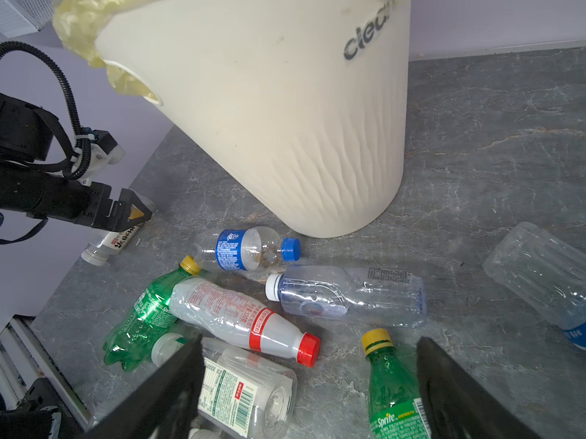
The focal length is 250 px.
distance camera the green bottle @ column 392, row 379
22.0 centimetres
Please compare the spot at pixel column 464, row 337 and the spot at pixel column 106, row 50 and say which is nearer to the camera.
the spot at pixel column 106, row 50
What distance is there between the green bottle @ column 392, row 379 and the spot at pixel column 106, row 50?
30.8 centimetres
does the spot at pixel column 314, row 403 exceed 12 centimetres in distance from the camera
Write 1 for yes and 0 for no.
1
Which of the spot at pixel column 566, row 322 and the spot at pixel column 374, row 213 is at the greater distance from the camera?
the spot at pixel column 374, row 213
